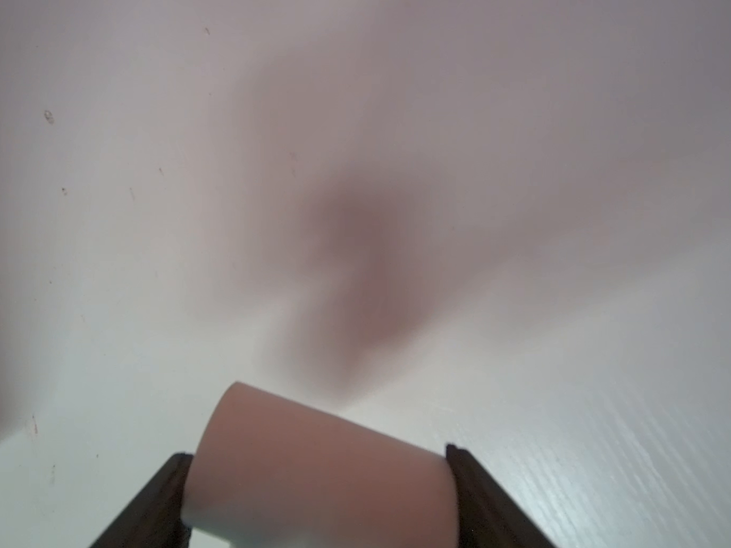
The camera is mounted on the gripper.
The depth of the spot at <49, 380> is 7.0 inches.
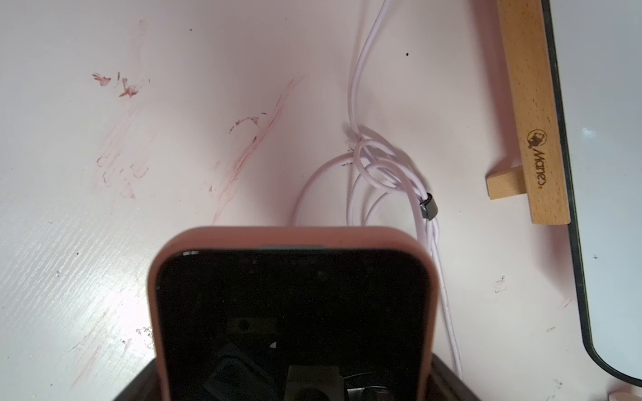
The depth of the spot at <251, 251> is 2.8 inches.
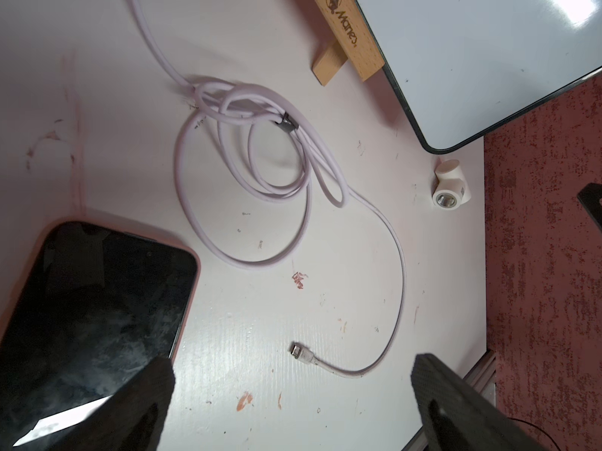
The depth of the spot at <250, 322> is 7.5 inches.
